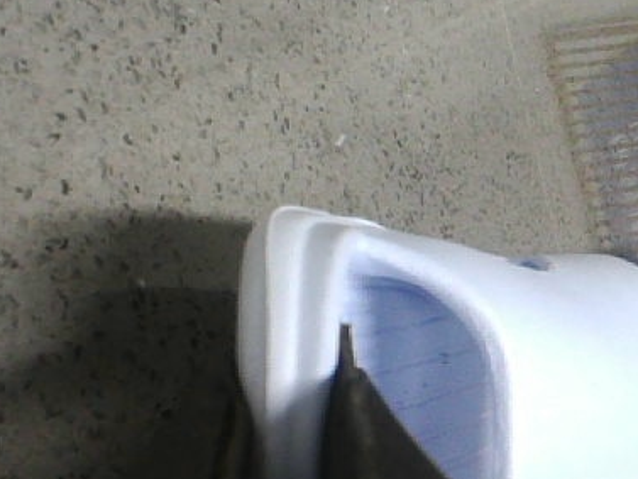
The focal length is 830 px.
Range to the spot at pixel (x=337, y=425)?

10.6 cm

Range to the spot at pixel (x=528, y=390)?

16.4 cm

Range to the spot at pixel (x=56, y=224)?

15.5 cm

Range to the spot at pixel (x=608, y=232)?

42.3 cm

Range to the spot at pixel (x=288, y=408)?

11.6 cm

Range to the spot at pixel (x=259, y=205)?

20.5 cm

